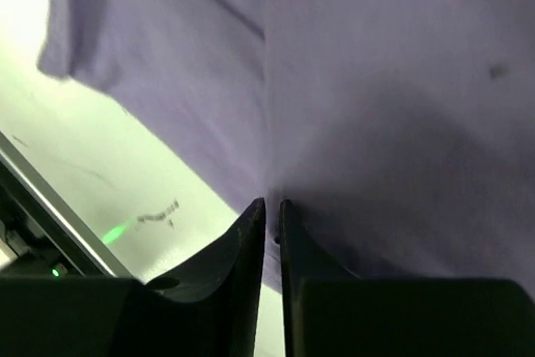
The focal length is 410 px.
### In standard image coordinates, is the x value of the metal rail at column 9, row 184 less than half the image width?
yes

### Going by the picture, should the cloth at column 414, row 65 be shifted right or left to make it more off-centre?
right

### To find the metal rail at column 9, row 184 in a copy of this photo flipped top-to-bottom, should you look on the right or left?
left

